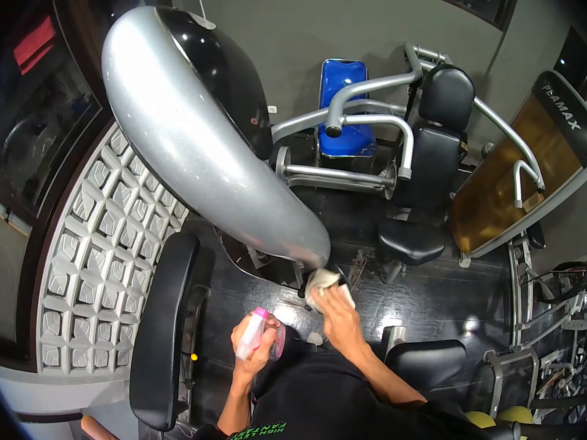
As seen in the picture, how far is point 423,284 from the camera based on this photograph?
138.8cm

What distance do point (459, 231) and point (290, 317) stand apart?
143.2cm

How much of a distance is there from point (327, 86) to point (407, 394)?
1.674m

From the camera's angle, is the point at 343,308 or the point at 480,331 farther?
the point at 480,331

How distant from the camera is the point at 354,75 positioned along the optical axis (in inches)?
50.75

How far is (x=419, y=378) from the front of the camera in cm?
65.5

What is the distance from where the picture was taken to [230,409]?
293mm

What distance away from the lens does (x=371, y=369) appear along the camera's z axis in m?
0.358

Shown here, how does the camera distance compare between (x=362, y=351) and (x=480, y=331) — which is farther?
(x=480, y=331)

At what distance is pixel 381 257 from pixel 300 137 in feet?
4.001

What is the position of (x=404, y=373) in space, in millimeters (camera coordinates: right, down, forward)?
(441, 621, 668)

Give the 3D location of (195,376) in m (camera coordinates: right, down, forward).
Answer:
(-0.684, 1.049, 1.146)

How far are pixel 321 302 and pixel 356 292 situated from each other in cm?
108.4

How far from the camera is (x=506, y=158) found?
1.004 meters

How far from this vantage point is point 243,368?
0.309 meters

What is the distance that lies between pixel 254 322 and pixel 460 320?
1.725m

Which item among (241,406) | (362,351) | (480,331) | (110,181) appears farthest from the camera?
(480,331)

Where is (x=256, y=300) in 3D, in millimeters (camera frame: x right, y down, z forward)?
(-251, 533, 1420)

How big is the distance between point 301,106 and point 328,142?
0.657 metres

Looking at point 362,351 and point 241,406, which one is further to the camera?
point 362,351

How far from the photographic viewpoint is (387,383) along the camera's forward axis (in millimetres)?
335

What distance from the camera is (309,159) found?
179.7 centimetres

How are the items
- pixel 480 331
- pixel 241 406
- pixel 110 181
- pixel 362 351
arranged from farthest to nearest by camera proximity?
pixel 480 331 > pixel 110 181 > pixel 362 351 > pixel 241 406
